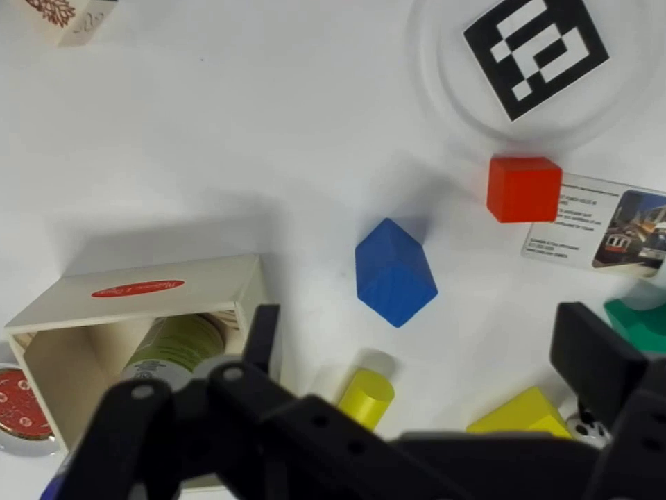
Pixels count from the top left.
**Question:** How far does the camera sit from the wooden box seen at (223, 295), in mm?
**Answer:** 274

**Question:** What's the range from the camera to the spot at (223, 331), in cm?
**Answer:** 34.3

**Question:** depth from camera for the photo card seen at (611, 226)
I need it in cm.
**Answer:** 30.3

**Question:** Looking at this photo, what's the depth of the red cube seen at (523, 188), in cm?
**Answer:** 26.5

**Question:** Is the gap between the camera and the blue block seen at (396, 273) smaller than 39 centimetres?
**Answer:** yes

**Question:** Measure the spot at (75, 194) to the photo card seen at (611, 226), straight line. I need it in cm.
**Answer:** 32.2

